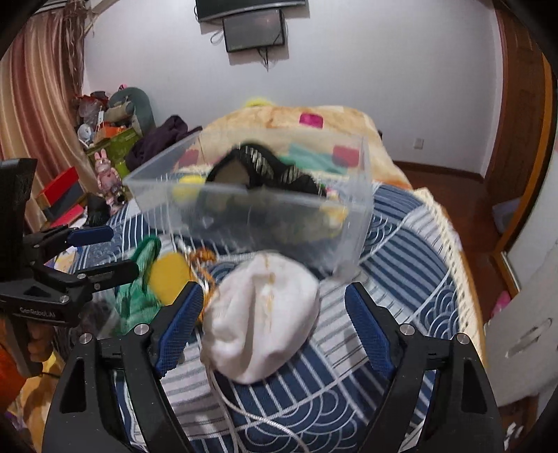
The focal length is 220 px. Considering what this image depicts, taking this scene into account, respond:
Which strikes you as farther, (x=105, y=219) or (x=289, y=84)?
(x=289, y=84)

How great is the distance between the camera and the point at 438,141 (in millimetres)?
1251

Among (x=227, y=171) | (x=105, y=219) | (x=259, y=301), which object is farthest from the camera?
(x=105, y=219)

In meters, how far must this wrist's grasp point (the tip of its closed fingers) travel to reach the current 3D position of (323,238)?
0.051

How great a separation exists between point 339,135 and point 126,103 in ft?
5.886

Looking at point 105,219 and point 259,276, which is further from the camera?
point 105,219

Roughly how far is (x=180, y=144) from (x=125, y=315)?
24.0cm

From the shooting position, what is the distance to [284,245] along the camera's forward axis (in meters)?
0.173

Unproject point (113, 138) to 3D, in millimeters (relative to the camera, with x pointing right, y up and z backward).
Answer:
(-1131, 662, -1125)

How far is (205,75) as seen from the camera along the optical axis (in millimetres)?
1198

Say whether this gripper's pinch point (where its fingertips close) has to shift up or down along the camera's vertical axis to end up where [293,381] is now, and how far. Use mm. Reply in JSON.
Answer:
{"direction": "down", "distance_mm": 59}

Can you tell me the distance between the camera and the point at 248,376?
10.8 centimetres

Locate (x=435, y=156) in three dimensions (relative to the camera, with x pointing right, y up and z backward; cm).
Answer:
(136.6, 62.6, -134.7)

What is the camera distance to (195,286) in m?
0.102

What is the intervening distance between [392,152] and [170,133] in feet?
5.048

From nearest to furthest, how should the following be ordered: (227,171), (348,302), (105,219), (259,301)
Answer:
(348,302), (259,301), (227,171), (105,219)

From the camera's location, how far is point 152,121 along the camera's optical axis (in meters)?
1.406

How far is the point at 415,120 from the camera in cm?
120.1

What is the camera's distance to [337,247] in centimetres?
15.1

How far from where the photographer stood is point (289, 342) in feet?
0.373

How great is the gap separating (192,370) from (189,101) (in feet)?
5.680

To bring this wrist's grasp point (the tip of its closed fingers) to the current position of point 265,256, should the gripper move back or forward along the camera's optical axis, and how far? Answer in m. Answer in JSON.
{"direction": "forward", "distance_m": 0.021}

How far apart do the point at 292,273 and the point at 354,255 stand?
4.8cm

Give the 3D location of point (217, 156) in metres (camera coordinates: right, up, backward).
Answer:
(-0.090, 0.122, -0.330)

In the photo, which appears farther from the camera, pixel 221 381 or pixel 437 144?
pixel 437 144

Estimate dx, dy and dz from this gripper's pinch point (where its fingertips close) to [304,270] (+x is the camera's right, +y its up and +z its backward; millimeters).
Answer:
(21, 10, -16)

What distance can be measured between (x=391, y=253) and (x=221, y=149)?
0.279 meters
